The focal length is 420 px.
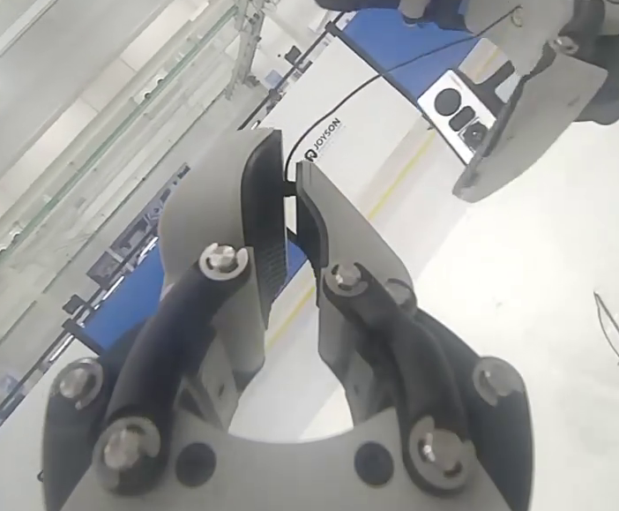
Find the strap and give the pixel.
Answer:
[416,57]

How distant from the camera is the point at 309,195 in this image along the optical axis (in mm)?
113

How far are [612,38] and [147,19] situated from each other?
19.049ft

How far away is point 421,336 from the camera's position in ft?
0.269

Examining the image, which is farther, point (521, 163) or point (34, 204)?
point (34, 204)

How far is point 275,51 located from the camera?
548.7 cm

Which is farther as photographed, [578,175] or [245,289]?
[578,175]

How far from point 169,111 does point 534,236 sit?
585.1 centimetres

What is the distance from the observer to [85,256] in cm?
514.5

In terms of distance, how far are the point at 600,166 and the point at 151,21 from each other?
5.711 meters

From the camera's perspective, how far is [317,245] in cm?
11.0

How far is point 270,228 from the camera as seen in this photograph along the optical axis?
116 millimetres

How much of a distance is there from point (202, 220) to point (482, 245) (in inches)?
21.07

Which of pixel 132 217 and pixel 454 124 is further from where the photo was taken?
pixel 132 217

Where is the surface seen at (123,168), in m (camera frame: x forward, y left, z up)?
(5.523, 2.532, 1.155)

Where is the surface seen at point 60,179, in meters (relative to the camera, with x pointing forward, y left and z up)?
(5.401, 3.334, 0.975)

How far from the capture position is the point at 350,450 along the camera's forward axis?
68mm

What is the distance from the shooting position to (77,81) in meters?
4.664
